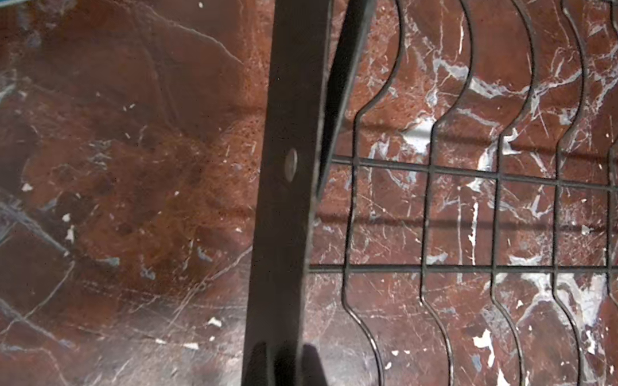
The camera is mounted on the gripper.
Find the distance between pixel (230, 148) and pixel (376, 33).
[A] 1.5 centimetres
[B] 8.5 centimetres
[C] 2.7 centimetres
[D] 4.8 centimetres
B
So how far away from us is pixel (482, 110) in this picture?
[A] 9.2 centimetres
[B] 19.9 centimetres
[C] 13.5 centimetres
B
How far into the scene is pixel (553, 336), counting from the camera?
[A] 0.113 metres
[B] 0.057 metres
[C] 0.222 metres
C
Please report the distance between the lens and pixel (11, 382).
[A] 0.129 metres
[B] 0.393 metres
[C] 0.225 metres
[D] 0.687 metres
A
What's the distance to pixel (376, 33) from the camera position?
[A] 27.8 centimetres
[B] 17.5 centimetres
B
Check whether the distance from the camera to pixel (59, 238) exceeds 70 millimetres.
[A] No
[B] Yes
B
